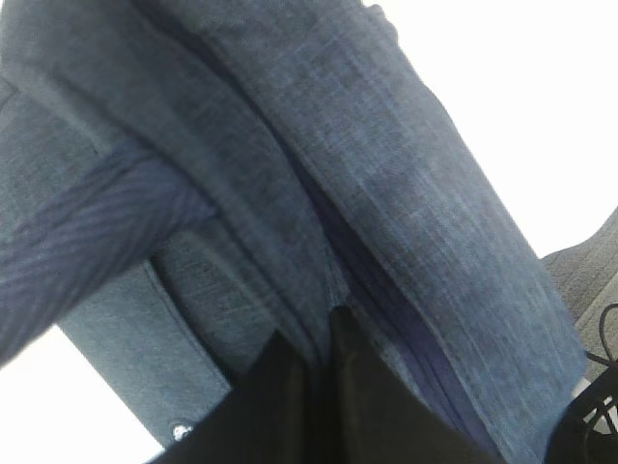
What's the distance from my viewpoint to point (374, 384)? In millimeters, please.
I'd say 83 mm.
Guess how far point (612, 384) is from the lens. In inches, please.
Looks like 20.0 in.
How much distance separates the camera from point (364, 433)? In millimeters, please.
68 mm or so.
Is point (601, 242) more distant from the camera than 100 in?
No
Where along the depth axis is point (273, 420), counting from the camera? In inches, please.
It's roughly 2.8 in from the lens.
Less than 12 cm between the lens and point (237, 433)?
Yes
